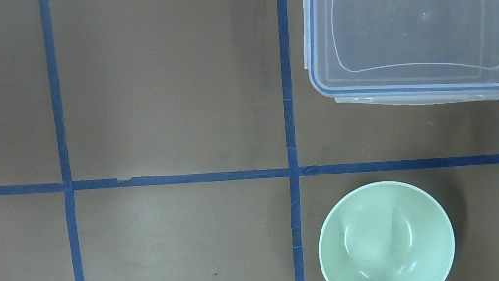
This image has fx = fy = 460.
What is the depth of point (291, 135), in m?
0.491
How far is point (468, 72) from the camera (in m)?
0.411
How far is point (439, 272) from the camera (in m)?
0.463
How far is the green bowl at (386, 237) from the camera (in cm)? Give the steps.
Physical span ≈ 13.5 cm
Edge pixels: (319, 247), (454, 247)
Span in the image = 454 − 319 = 135 px
Distance from the camera = focal length × physical span ÷ span in the image = 460 × 13.5 ÷ 135 = 46.0 cm
